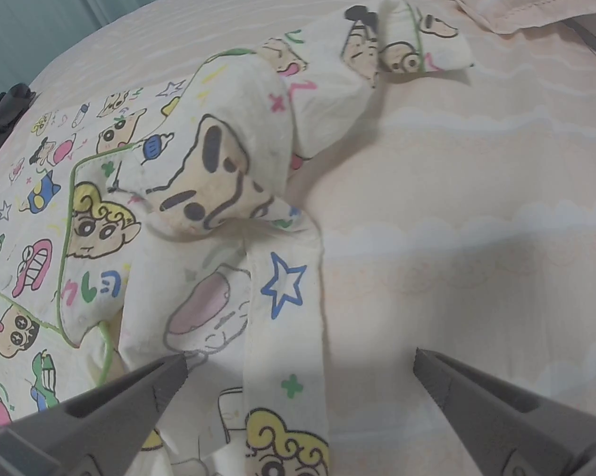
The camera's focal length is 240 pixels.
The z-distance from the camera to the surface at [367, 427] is 73 millimeters.
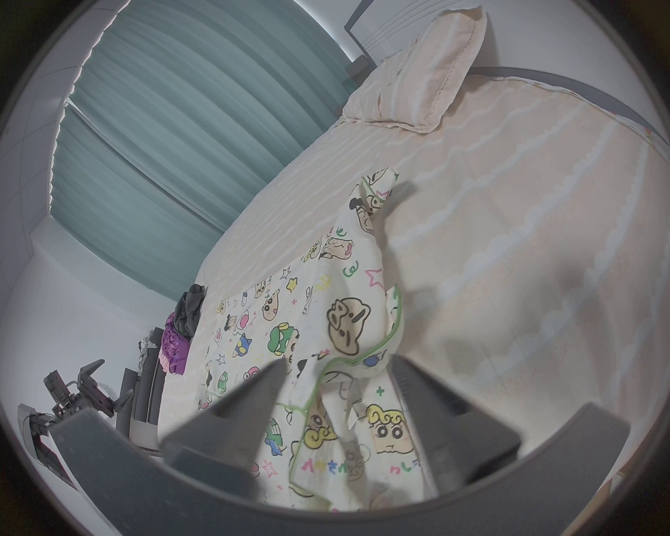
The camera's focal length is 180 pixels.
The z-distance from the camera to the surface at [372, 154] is 353 millimeters.
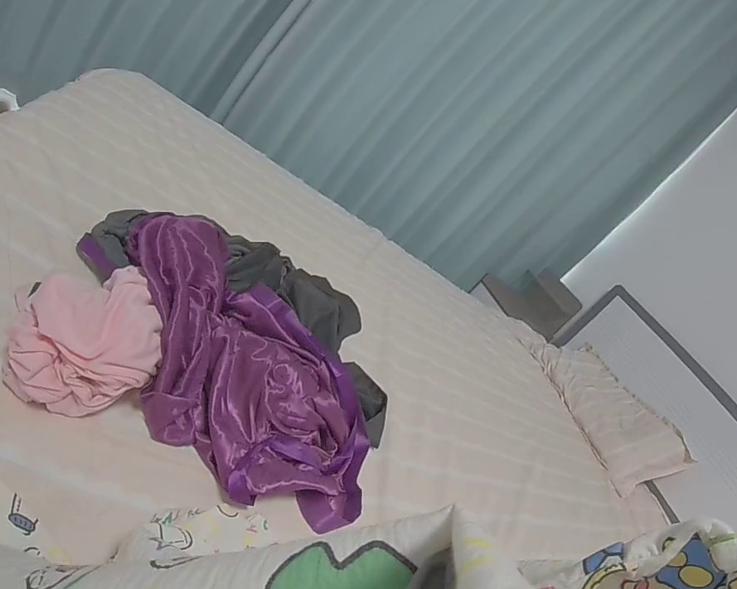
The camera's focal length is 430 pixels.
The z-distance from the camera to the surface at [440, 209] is 1753 millimeters.
